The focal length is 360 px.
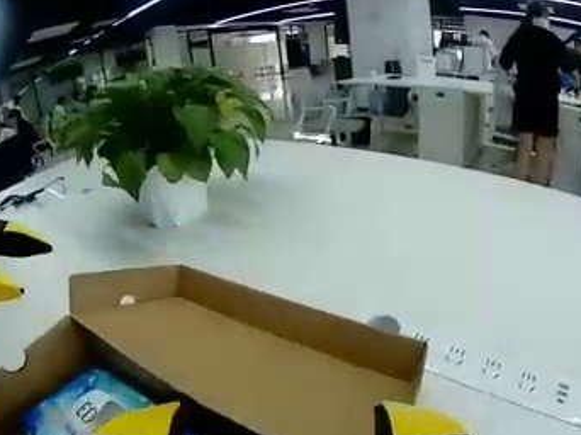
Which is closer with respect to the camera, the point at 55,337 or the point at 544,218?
the point at 55,337

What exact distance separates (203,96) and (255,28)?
597.4 cm

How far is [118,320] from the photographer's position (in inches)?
12.13

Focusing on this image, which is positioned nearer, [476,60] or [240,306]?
[240,306]

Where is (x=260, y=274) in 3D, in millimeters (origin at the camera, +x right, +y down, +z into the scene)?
(-41, 78, 484)

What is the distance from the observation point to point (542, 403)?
238mm

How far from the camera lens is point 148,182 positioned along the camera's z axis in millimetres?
597

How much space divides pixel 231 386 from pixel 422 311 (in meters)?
0.245

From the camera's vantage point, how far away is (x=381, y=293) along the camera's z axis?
42.2cm

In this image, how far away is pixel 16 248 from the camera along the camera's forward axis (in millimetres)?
237

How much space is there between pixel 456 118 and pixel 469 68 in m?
2.520

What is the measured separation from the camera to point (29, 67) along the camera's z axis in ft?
15.493

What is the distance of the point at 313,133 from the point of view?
302.1 cm

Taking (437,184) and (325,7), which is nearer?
(437,184)

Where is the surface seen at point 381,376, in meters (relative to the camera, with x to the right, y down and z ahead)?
(0.081, 0.137, 0.283)

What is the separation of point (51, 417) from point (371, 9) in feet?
19.032

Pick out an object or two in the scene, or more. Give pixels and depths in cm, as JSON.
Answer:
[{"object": "white power strip", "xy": [505, 367], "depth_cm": 28.7}]

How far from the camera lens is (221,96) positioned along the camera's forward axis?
22.26 inches
